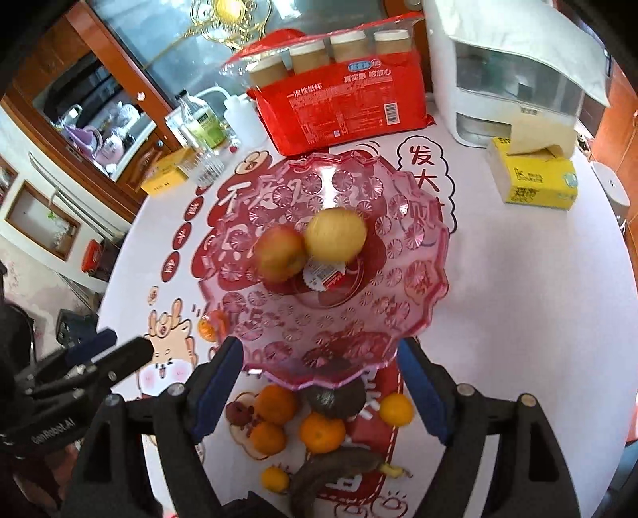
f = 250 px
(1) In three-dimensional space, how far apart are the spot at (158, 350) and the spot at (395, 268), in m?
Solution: About 0.396 m, straight-line.
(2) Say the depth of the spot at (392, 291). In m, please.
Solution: It's roughly 0.239 m from the lens.
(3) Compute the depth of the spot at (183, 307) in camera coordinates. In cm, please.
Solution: 35.8 cm.
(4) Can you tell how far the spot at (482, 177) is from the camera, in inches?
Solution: The depth is 11.3 in.
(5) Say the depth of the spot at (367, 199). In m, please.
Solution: It's 0.292 m away.
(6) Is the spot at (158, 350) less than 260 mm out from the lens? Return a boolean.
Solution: False
